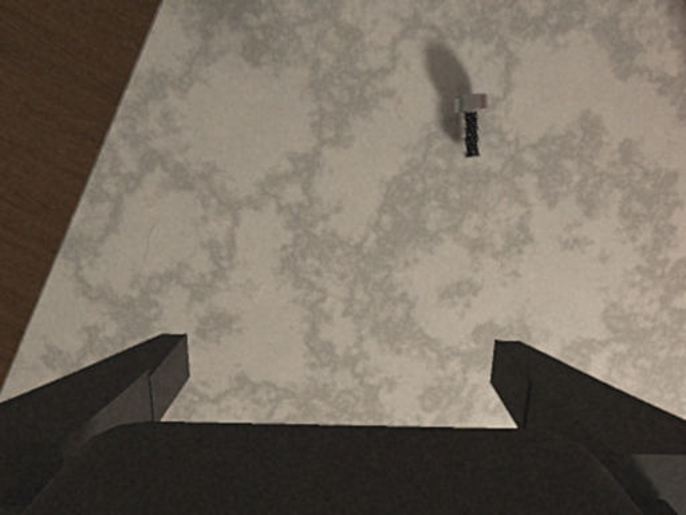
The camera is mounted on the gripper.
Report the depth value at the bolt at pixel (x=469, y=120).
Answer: 19.8 centimetres
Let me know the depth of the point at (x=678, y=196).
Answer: 22.0 centimetres
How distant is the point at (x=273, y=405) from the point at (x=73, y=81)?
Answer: 100.2 centimetres
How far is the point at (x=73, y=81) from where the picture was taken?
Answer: 94.6 centimetres
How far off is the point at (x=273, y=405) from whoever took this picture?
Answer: 24.3 centimetres
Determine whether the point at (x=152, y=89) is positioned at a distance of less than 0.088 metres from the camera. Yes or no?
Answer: No
